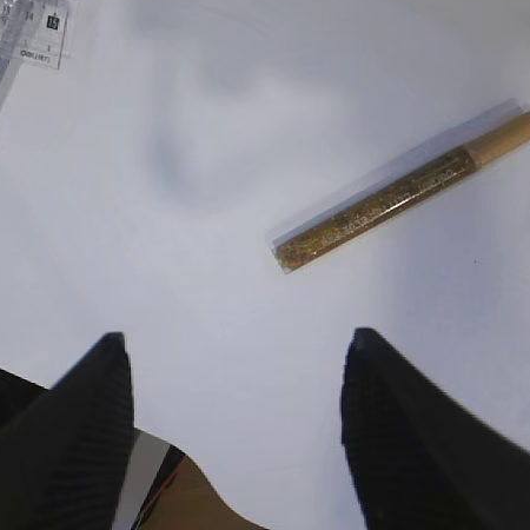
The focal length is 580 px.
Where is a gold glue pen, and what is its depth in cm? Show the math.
Pixel: (442, 173)
Edges: (402, 178), (416, 204)
Size in pixels = √((416 - 402)² + (204 - 178)²) = 30 px
Real size ≈ 1.3 cm
Distance = focal length · real size / size in pixels = 580 · 1.3 / 30 = 25.1 cm
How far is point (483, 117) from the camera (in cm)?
26.1
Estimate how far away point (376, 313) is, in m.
0.288
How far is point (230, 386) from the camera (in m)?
0.302
